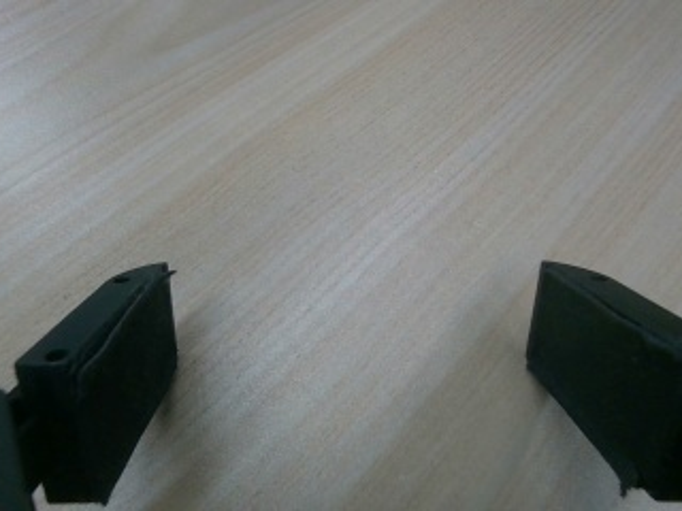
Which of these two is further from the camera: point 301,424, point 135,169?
point 135,169

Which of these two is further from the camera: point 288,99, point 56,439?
point 288,99

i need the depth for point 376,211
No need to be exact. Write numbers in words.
twelve centimetres

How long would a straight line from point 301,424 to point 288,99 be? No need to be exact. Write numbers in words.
ten centimetres

